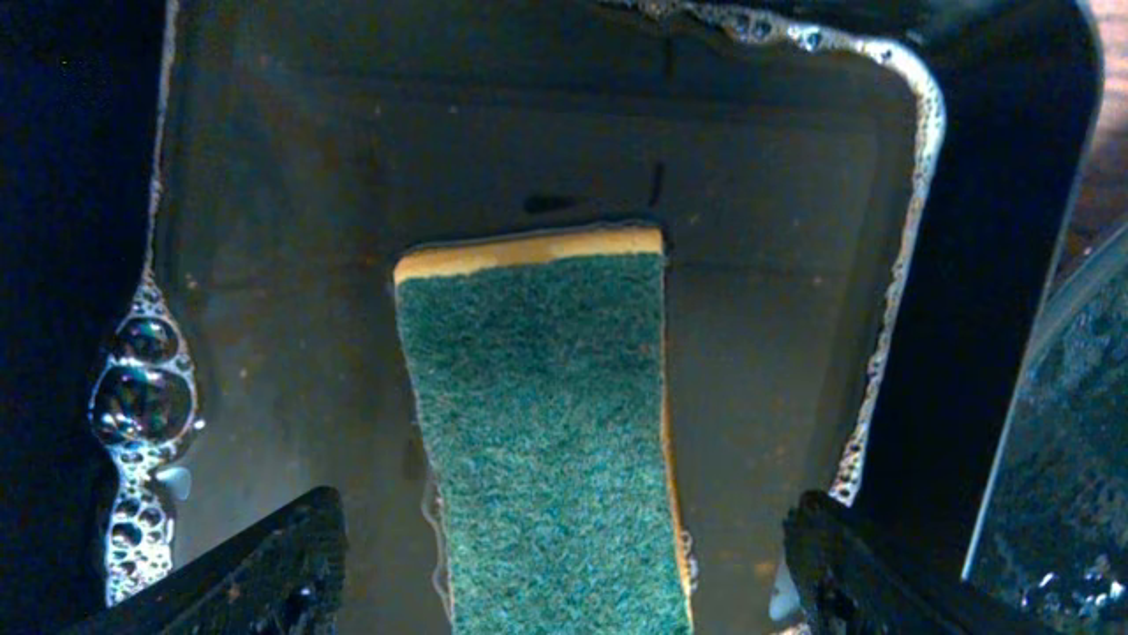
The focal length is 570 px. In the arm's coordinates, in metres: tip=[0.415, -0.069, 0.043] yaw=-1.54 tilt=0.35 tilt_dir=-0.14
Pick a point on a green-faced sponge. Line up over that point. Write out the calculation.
Green-faced sponge: pixel (538, 424)
Going straight down, the gripper lands at: (557, 470)
Gap right in the image ≈ -0.004 m
Gap up in the image ≈ 0.010 m
Image right, in the arm's axes = (cos(yaw), sin(yaw)) = (cos(-1.54), sin(-1.54)) = (0.031, -1.000)
Image up, in the arm's axes = (-sin(yaw), cos(yaw)) = (1.000, 0.031)
Move = gap right · image right + gap up · image up = -0.004 · (0.031, -1.000) + 0.010 · (1.000, 0.031) = (0.010, 0.004) m
New position = tip + move = (0.415, -0.069) + (0.010, 0.004) = (0.425, -0.065) m
Distance to move = √(0.010² + 0.004²) = 0.011 m
Lined up before moving (within 0.02 m)? 0.011 < 0.02, so yes
